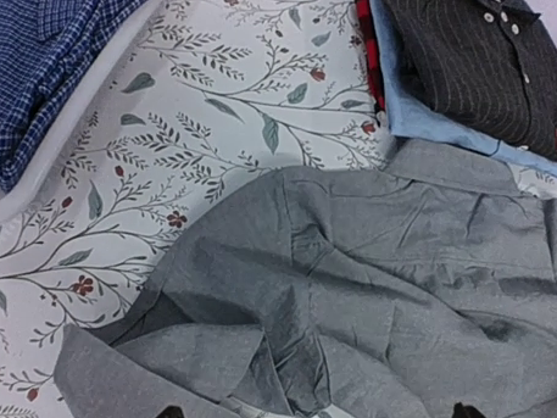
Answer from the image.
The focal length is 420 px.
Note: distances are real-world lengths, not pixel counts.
Input: How far would I have to move to get from point <209, 254> to point <397, 372> in a straight line?
Output: 18.2 centimeters.
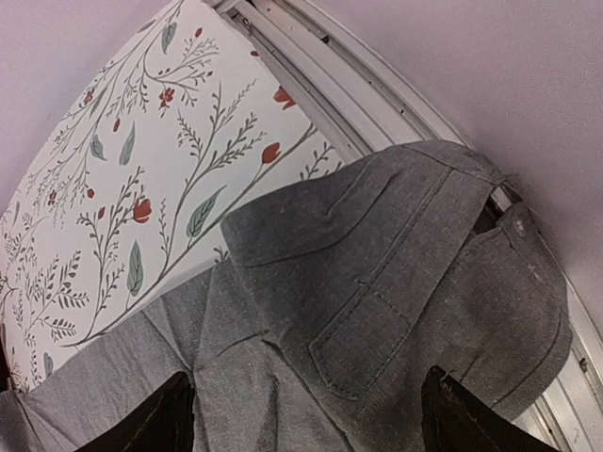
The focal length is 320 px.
Input: How far would I have to move to get from point <559, 395> to point <504, 407> in a straight line?
Output: 2.9 centimeters.
